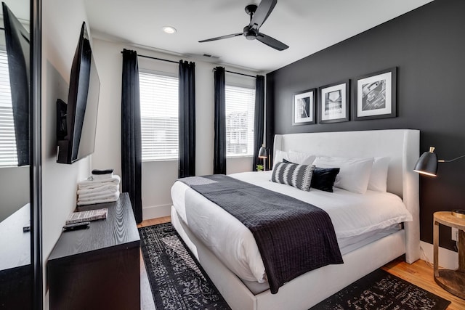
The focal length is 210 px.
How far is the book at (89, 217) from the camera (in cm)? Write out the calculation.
Opposite edges: (66, 220), (107, 215)
True size ≈ 31.7 cm
Size in the image = √((107 − 66)² + (220 − 215)²) = 41 px
Distance from the camera = focal length × true size / size in the image = 210 × 31.7 / 41 = 162.4 cm
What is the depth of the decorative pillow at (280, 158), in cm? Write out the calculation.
Opposite edges: (287, 152), (273, 168)
True size ≈ 37.0 cm
Size in the image = √((287 − 273)² + (168 − 152)²) = 21 px
Distance from the camera = focal length × true size / size in the image = 210 × 37.0 / 21 = 370.0 cm
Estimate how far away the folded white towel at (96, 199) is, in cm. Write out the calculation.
Opposite edges: (76, 204), (119, 195)
True size ≈ 41.7 cm
Size in the image = √((119 − 76)² + (204 − 195)²) = 44 px
Distance from the camera = focal length × true size / size in the image = 210 × 41.7 / 44 = 199.0 cm
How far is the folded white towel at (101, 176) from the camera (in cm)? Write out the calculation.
Opposite edges: (89, 177), (113, 176)
True size ≈ 23.8 cm
Size in the image = √((113 − 89)² + (177 − 176)²) = 24 px
Distance from the camera = focal length × true size / size in the image = 210 × 23.8 / 24 = 208.2 cm
